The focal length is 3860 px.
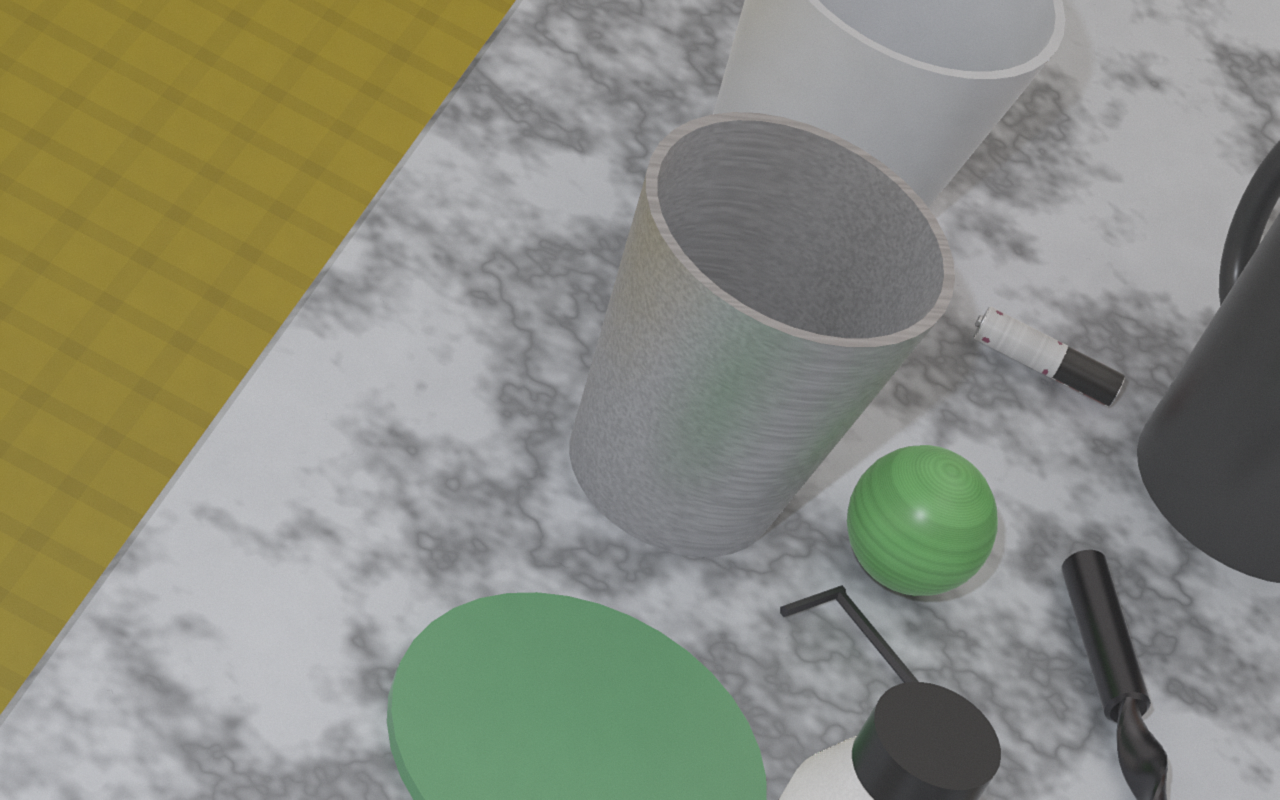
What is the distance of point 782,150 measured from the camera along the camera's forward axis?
999 millimetres

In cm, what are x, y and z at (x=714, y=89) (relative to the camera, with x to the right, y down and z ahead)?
(2.2, -9.3, 115.3)

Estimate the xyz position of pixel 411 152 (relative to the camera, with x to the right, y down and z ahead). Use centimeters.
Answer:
(-6.4, -6.9, 108.4)

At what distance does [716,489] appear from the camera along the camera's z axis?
985mm

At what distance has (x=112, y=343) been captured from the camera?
2202mm

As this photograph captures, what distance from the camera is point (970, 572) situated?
3.317ft

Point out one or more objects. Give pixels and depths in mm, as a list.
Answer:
- hex key (858, 620): 1011 mm
- ball (922, 520): 1000 mm

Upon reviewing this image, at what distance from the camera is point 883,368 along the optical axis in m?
0.959

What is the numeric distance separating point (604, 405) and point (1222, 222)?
286 mm

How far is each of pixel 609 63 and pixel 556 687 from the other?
0.841 ft

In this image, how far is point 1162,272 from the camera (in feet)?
3.833

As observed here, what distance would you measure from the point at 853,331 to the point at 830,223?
29 millimetres

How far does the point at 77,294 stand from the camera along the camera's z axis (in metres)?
2.220

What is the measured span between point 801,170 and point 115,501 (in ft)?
3.831

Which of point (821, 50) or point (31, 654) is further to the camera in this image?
point (31, 654)

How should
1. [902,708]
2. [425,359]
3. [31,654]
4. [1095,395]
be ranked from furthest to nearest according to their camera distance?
[31,654] > [1095,395] > [425,359] > [902,708]

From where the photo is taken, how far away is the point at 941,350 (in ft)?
3.624

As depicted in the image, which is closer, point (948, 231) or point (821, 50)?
point (821, 50)
